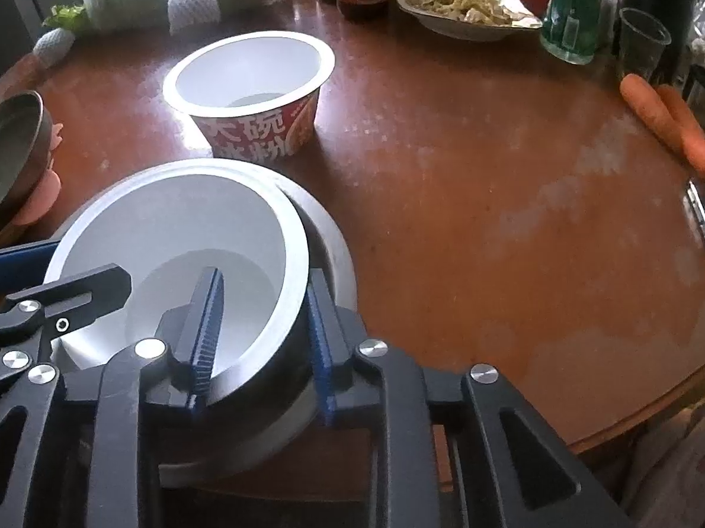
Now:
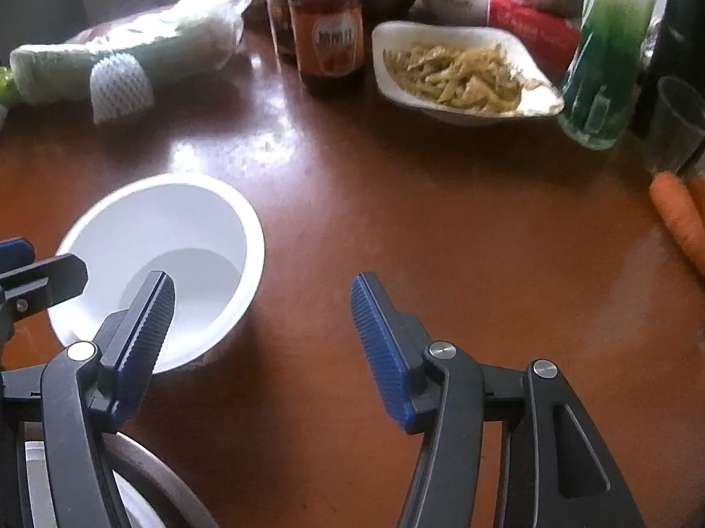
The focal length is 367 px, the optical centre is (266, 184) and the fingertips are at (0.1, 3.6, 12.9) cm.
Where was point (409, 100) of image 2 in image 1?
[423, 12]
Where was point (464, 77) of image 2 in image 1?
[465, 8]
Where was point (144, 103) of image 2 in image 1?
[215, 18]
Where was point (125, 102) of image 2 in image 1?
[201, 13]
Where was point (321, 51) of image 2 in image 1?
out of view
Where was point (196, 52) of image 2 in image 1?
out of view
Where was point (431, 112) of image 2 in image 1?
[440, 28]
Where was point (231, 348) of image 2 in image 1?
[301, 155]
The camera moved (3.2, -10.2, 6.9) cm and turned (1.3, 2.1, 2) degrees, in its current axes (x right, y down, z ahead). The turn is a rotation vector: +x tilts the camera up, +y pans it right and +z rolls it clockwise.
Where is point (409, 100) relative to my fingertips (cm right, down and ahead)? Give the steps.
Match in image 1: (423, 12)
Lens distortion: too large to triangulate
Estimated depth ≈ 24.0 cm
Right of the camera ≈ 10.1 cm
Down from the camera ≈ -5.9 cm
From the fingertips = (right, down, depth) - fingertips = (10.1, -5.9, 24.0) - (0.1, 3.6, 12.9) = (10.0, -9.5, 11.1) cm
Between the fingers? no
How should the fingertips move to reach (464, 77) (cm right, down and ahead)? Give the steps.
Match in image 1: (465, 8)
Lens distortion: too large to triangulate
Estimated depth ≈ 27.1 cm
Right of the camera ≈ 17.0 cm
Down from the camera ≈ -9.1 cm
From the fingertips = (right, down, depth) - fingertips = (17.0, -9.1, 27.1) - (0.1, 3.6, 12.9) = (16.9, -12.7, 14.2) cm
Between the fingers? no
